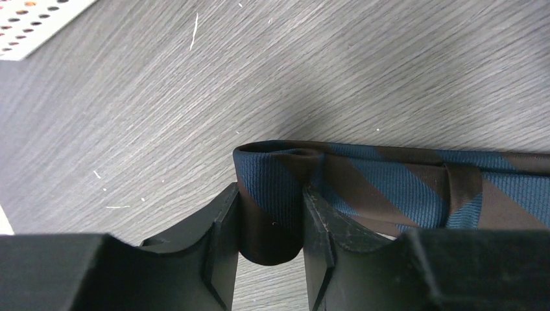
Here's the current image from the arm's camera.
To set a sponge in the same half of the image as the part of the white perforated basket located at (35, 19), should the robot put it in the right or left half?
Left.

After a horizontal flip (left swapped with right), which half of the image would the part of the fabric located at (399, 188) be in, right or left?
Left.

What sign is the fabric located at (399, 188)'s horizontal offset from centre if rightward counts as positive, positive or negative?
Positive.

